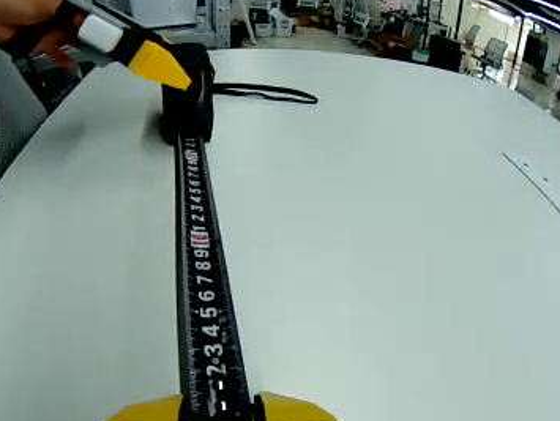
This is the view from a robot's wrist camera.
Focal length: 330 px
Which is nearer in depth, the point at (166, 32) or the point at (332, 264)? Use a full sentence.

Of the point at (166, 32) and the point at (332, 264), the one in front from the camera's view is the point at (332, 264).

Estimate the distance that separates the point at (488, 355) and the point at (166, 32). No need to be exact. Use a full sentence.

distance from the point at (488, 355) to the point at (166, 32) is roughly 129 centimetres

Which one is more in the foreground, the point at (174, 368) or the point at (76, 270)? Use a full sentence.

Of the point at (174, 368) and the point at (76, 270), the camera is closer to the point at (174, 368).

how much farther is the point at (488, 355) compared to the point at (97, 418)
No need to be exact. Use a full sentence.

How much farther the point at (488, 355) is than the point at (97, 418) from the camera: 4 centimetres.

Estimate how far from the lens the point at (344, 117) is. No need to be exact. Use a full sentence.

The picture puts the point at (344, 117) at a depth of 37 centimetres.

